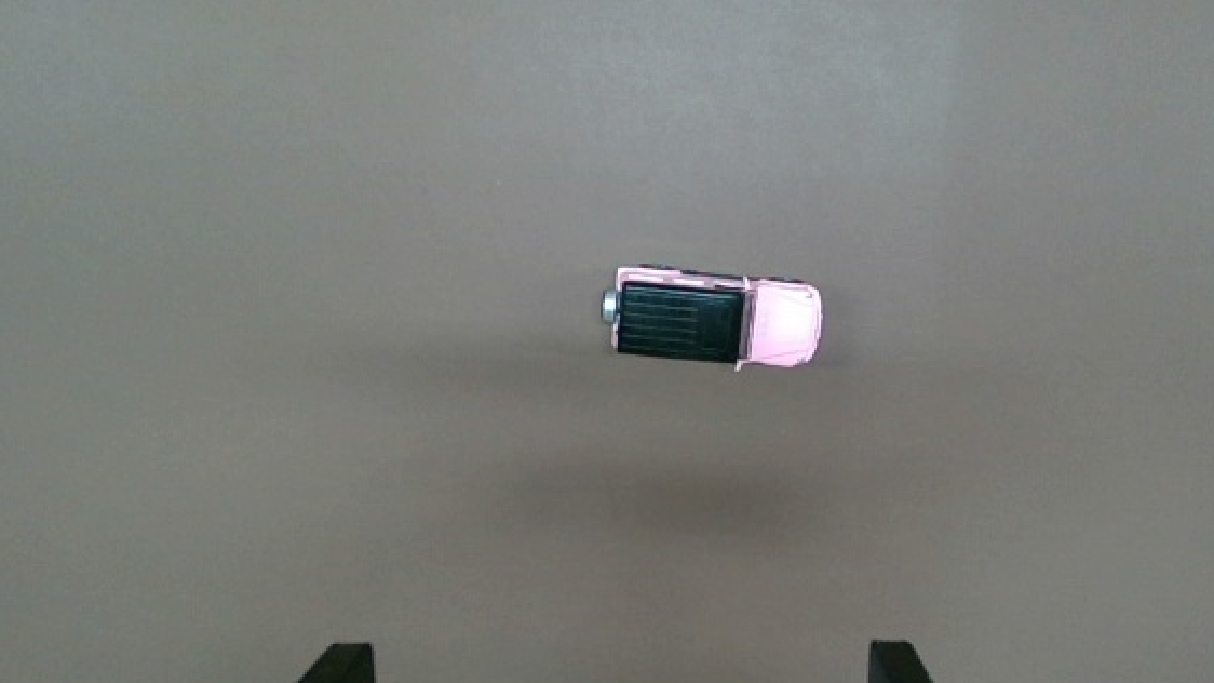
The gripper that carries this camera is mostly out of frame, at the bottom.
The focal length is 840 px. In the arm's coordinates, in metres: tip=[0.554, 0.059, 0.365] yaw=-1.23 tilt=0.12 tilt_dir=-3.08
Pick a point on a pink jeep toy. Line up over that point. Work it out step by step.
Pink jeep toy: at (713, 323)
Spot straight below the gripper: (677, 334)
Gap right in the image: about 0.021 m
Gap up in the image: about 0.005 m
Image right, in the arm's axes = (cos(yaw), sin(yaw)) = (cos(-1.23), sin(-1.23)) = (0.334, -0.942)
Image up, in the arm's axes = (-sin(yaw), cos(yaw)) = (0.942, 0.334)
Move = gap right * image right + gap up * image up = 0.021 * (0.334, -0.942) + 0.005 * (0.942, 0.334) = (0.012, -0.018) m
New position = tip + move = (0.554, 0.059) + (0.012, -0.018) = (0.566, 0.041) m
Length of the move = sqrt(0.012^2 + (-0.018)^2) = 0.022 m
Already lined up (within 0.02 m)? 0.022 >= 0.02, so no
